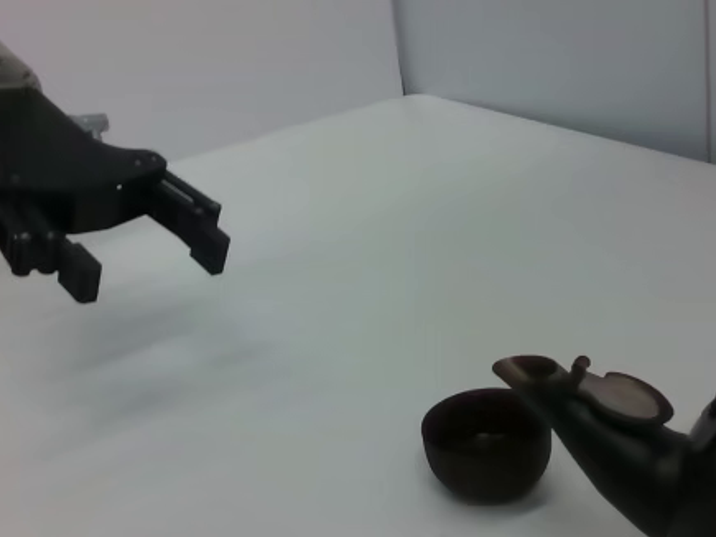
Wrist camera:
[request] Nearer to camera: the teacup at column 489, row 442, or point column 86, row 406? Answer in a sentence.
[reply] Of the two, the teacup at column 489, row 442 and point column 86, row 406, the one nearest the camera is the teacup at column 489, row 442.
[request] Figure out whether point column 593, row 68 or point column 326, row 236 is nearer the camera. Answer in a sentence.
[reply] Of point column 326, row 236 and point column 593, row 68, nearest the camera position is point column 326, row 236.
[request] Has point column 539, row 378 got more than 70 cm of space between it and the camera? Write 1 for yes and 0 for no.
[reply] 0
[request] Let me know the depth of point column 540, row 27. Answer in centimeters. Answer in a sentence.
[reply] Point column 540, row 27 sits 83.4 cm from the camera.
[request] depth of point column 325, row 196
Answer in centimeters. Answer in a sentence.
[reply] The range from the camera to point column 325, row 196 is 77.1 cm.
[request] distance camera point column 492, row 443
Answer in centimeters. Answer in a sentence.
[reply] The camera's distance to point column 492, row 443 comes out to 39.1 cm.
